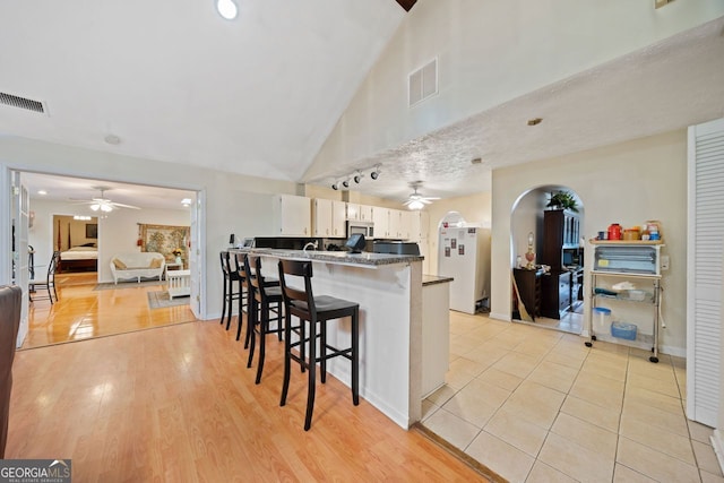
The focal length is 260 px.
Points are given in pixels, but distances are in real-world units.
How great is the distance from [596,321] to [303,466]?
12.5 feet

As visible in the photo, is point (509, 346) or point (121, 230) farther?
point (121, 230)

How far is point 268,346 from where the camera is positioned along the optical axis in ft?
9.88

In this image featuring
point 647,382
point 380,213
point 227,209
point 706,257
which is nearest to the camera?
point 706,257

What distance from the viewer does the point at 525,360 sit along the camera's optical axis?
8.87 ft

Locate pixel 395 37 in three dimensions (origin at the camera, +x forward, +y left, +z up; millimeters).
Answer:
(3043, -388, 2370)

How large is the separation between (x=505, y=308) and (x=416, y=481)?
3.36 metres

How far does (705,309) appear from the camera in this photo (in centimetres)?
174

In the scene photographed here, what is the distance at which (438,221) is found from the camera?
6887mm

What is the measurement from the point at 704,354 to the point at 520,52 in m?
2.48

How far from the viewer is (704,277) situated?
1.74 meters

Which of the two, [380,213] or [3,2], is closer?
[3,2]

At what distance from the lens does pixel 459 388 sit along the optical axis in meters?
2.18

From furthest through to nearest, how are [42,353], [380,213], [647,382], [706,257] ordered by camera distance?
[380,213] > [42,353] > [647,382] > [706,257]

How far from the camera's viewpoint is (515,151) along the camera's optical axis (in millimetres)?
3324

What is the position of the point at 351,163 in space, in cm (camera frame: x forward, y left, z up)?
(376, 15, 112)

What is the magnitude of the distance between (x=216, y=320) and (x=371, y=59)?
4.29 metres

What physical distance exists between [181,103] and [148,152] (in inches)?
38.4

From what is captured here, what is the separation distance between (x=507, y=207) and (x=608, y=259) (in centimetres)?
137

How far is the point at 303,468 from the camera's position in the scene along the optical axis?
1419 mm

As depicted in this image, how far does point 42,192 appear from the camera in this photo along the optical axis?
20.1 ft

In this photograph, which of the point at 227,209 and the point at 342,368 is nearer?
the point at 342,368

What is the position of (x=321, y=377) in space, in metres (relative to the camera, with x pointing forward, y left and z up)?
(2.22, 0.34, -1.15)
